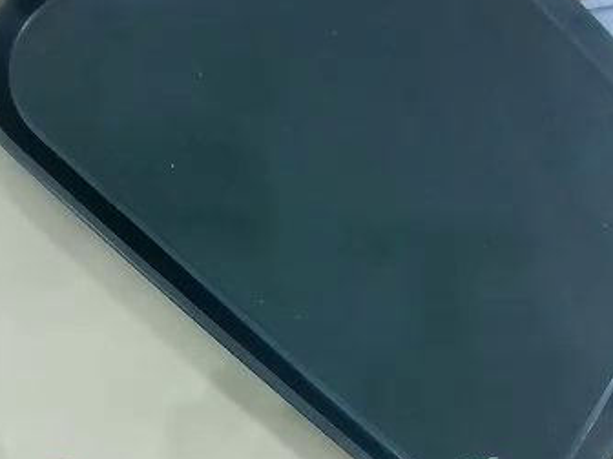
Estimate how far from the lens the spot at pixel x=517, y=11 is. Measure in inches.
It's roughly 13.2 inches from the lens.
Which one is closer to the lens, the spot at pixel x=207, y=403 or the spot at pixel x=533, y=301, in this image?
the spot at pixel x=207, y=403
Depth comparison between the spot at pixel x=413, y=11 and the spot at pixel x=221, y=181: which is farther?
I'd go with the spot at pixel x=413, y=11.
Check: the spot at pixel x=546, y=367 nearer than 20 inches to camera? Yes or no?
Yes
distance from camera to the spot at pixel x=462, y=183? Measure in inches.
11.8 inches or so.
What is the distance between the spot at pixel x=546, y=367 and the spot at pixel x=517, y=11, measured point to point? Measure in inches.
7.4 inches
